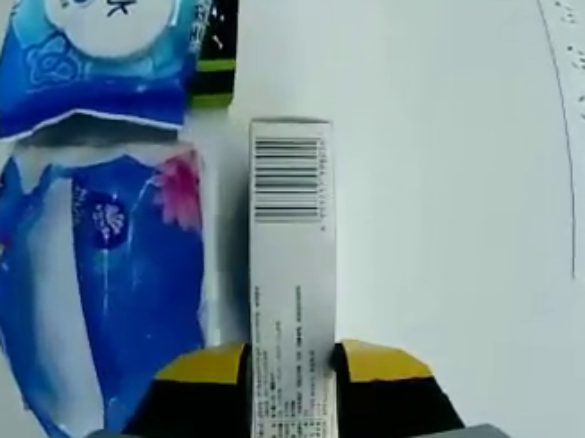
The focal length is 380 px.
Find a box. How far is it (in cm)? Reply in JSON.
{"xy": [294, 186], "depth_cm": 12.0}
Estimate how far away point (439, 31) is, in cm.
20.6
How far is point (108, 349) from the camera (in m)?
0.106
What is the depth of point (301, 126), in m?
0.122
